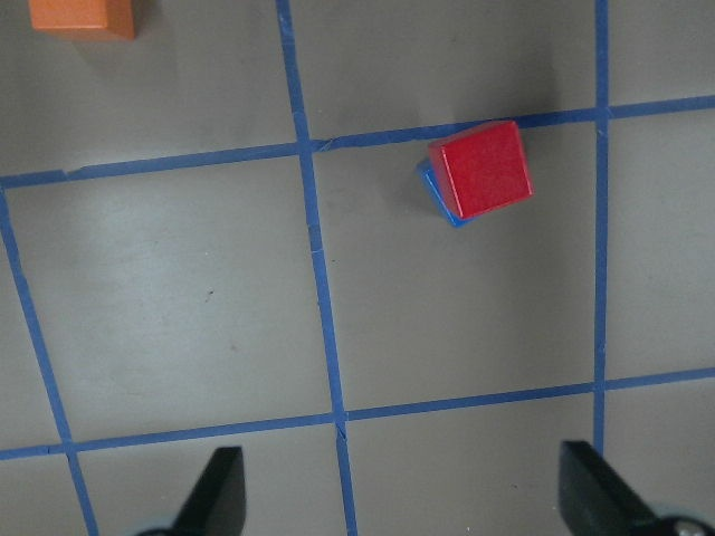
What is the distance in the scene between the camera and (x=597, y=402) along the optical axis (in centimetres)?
47.5

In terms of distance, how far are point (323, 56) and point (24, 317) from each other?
32.9cm

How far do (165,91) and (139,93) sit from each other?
2.0cm

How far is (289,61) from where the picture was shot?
0.394m

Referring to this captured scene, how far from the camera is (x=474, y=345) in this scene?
457mm

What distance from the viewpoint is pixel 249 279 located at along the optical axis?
17.14 inches

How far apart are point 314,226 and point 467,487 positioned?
11.34 inches

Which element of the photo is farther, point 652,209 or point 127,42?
point 652,209

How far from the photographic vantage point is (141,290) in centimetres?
43.4

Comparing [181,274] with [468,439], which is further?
[468,439]

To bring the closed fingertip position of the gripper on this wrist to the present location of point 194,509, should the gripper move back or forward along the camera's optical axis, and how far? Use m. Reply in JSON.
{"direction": "back", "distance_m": 0.047}

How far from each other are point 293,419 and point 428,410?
0.122 m

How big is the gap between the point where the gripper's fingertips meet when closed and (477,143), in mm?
218

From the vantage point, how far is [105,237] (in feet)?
1.384

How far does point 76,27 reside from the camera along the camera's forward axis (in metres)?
0.338

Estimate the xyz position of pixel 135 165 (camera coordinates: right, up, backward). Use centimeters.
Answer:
(-17.6, 8.1, -40.9)

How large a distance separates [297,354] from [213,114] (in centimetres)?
20.9

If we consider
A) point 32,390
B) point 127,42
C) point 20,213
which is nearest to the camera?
point 127,42

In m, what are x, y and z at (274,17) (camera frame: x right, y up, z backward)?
(-0.064, 0.186, -0.386)

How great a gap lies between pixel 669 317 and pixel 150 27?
488 millimetres

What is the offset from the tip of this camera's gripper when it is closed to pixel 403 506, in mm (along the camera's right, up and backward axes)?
(30, -170, -336)

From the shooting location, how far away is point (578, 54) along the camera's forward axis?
0.399m

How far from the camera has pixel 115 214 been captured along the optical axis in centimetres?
41.8

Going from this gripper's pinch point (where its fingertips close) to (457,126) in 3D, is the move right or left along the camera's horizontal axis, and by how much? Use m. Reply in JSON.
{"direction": "right", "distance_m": 0.065}

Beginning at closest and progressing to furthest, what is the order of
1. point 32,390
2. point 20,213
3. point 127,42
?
point 127,42 < point 20,213 < point 32,390

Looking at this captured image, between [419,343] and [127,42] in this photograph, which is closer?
[127,42]

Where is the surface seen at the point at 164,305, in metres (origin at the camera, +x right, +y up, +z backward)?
(-0.164, -0.031, -0.438)
